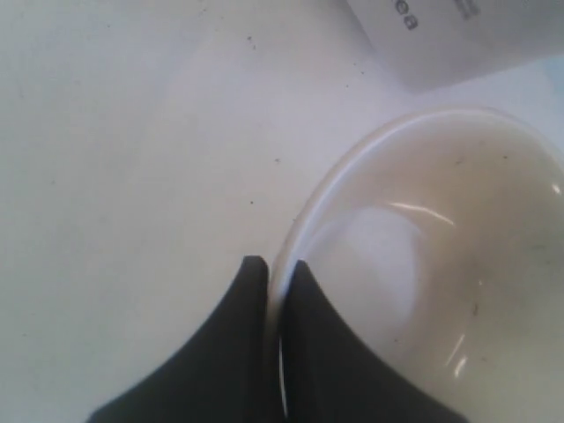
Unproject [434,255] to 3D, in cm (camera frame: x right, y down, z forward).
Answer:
(5.9, 2.4, 16.9)

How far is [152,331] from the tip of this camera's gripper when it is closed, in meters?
0.065

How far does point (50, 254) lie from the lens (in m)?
0.152

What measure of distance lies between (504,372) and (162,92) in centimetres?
16.2

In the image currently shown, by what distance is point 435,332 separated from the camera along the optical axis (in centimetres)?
16.8

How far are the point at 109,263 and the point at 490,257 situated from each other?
5.53 inches

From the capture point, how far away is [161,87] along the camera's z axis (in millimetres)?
167

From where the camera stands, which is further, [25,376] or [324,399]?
[25,376]

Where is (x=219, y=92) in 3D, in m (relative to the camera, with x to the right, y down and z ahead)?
(-0.024, -0.040, 0.173)

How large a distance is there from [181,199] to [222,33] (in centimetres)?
6.9

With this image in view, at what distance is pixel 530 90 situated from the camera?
0.221 m

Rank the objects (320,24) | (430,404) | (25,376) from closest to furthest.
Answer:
(430,404), (25,376), (320,24)

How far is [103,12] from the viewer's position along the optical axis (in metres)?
0.162

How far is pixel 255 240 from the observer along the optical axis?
0.569ft

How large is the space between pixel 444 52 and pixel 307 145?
6.3 cm

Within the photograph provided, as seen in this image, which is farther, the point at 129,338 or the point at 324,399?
the point at 129,338

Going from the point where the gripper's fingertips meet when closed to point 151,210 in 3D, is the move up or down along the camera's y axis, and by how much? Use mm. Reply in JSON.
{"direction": "up", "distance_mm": 27}

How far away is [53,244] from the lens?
0.499 ft

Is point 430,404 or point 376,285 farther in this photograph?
point 376,285

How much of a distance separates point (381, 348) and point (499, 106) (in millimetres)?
133

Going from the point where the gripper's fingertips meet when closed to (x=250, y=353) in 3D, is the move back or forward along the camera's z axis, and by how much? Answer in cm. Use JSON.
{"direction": "back", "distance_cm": 4.4}

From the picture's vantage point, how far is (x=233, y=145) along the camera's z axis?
6.83 inches

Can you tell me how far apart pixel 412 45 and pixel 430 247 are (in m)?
0.076

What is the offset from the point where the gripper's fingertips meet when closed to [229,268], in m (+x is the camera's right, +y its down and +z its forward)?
(-0.022, -0.004, 0.050)

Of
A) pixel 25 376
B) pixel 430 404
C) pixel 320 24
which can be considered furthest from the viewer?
pixel 320 24

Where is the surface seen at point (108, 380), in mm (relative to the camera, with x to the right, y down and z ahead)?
(-61, 66, 155)

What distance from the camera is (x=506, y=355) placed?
15.8 cm
